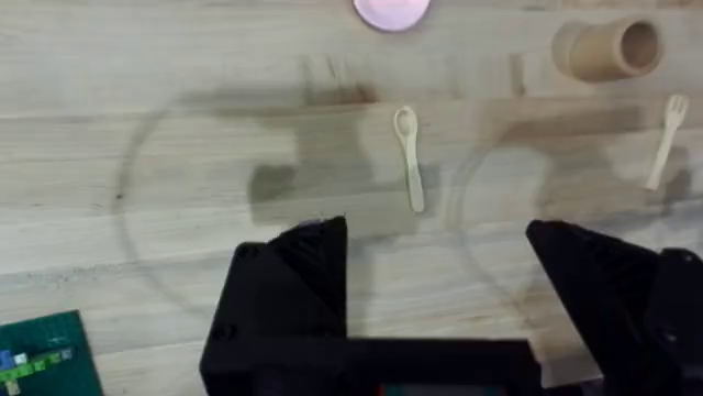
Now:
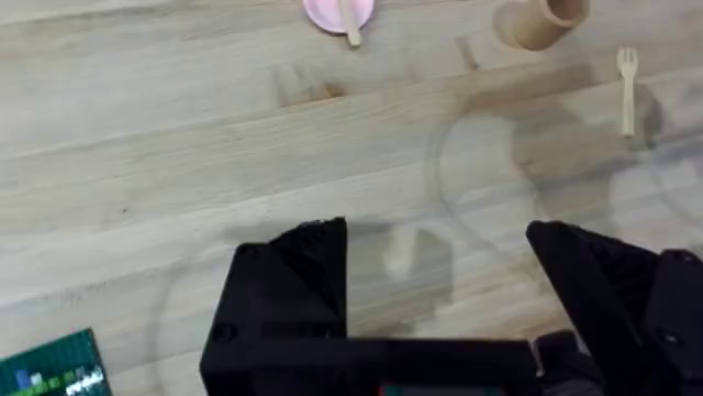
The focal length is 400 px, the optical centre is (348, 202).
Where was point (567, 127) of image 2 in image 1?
[596, 171]
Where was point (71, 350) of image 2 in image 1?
[57, 329]
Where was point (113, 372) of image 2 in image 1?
[99, 353]
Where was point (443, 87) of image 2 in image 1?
[483, 109]
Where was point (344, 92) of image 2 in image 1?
[376, 99]
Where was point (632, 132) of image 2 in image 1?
[654, 185]
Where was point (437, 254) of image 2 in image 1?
[436, 281]
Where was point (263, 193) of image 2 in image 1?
[272, 197]
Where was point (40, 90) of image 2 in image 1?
[22, 40]
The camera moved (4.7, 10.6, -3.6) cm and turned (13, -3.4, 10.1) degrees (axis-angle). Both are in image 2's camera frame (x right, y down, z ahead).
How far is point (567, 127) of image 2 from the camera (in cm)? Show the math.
Same point in image 1: (596, 171)
Lens distortion: small
With the camera's turn undone = (596, 171) rotated by (-13, 3.4, -10.1) degrees = (627, 215)
Shift in y = 215 − 127 = 88 px
Pixels from centre = 215 − 202 = 13 px
Depth = (focal length × move down − pixels from centre × move ahead) / shift = (400 × 10.6 − 13 × (-3.6)) / 88 = (4240 − (-46.8)) / 88 = 4286.8 / 88 = 48.7 cm
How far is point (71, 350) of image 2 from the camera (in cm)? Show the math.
Same point in image 1: (57, 329)
Lens distortion: small
With the camera's turn undone = (57, 329) rotated by (-13, 3.4, -10.1) degrees = (96, 484)
Shift in y = 484 − 350 = 134 px
Pixels from centre = 484 − 202 = 282 px
Depth = (focal length × move down − pixels from centre × move ahead) / shift = (400 × 10.6 − 282 × (-3.6)) / 134 = (4240 − (-1015.2)) / 134 = 5255.2 / 134 = 39.2 cm
